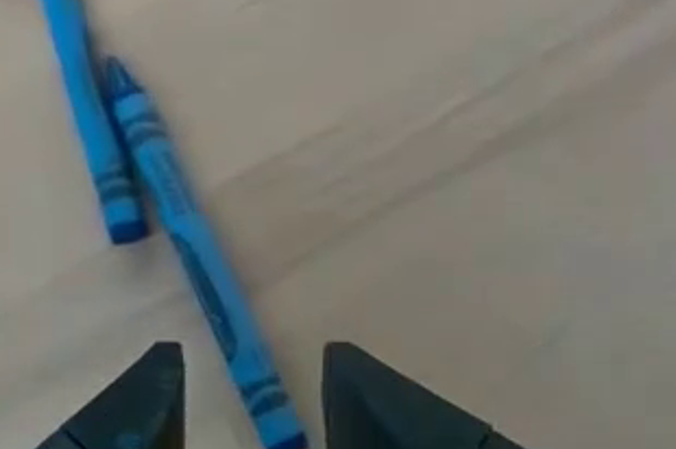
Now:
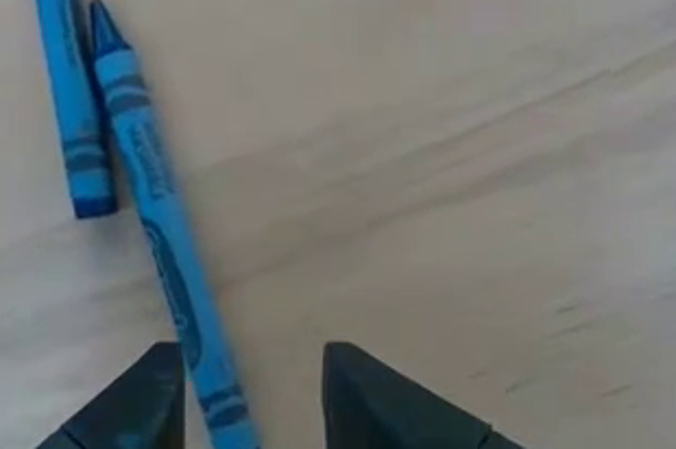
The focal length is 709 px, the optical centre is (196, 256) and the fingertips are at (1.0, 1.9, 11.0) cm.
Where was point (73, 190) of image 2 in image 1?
[107, 220]
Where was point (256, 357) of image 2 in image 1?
[289, 349]
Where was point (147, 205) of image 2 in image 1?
[172, 222]
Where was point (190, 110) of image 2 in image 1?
[202, 135]
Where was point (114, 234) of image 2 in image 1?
[149, 254]
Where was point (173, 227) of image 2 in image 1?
[199, 239]
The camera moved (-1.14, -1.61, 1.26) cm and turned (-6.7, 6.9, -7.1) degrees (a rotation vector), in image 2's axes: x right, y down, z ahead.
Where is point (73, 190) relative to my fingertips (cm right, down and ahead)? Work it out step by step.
Same point in image 1: (107, 220)
Lens distortion: small
Corrected for the turn = (107, 220) rotated by (6.7, -6.9, 7.1) degrees = (27, 118)
Shift in y = 118 - 190 = -72 px
Pixels from centre = 118 - 256 = -138 px
Depth = (focal length * move down - pixels from centre * move ahead) / shift = (709 * (-1.61) - (-138) * 1.26) / (-72) = (-1141.49 - (-173.88)) / (-72) = -967.61 / (-72) = 13.4 cm
Right of the camera = (x - centre x) * depth / focal length = (73 - 196) * 13.4 / 709 = -2.3 cm
Down from the camera = (y - centre y) * depth / focal length = (190 - 256) * 13.4 / 709 = -1.2 cm
Offset = (right, down, depth) - fingertips = (-2.3, -1.2, 13.4) - (1.0, 1.9, 11.0) = (-3.3, -3.1, 2.4) cm
Would closing now pinch that exact spot? no
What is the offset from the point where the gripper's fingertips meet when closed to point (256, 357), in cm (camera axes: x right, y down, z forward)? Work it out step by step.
Same point in image 1: (289, 349)
Lens distortion: small
Corrected for the turn = (289, 349) rotated by (6.7, -6.9, 7.1) degrees = (196, 271)
Shift in y = 271 - 357 = -86 px
Pixels from centre = 271 - 256 = 15 px
Depth = (focal length * move down - pixels from centre * move ahead) / shift = (709 * (-1.61) - 15 * 1.26) / (-86) = (-1141.49 - 18.9) / (-86) = -1160.39 / (-86) = 13.5 cm
Right of the camera = (x - centre x) * depth / focal length = (256 - 196) * 13.5 / 709 = 1.1 cm
Down from the camera = (y - centre y) * depth / focal length = (357 - 256) * 13.5 / 709 = 1.9 cm
Offset = (right, down, depth) - fingertips = (1.1, 1.9, 13.5) - (1.0, 1.9, 11.0) = (0.1, 0.0, 2.5) cm
Would closing now pinch that exact spot? no
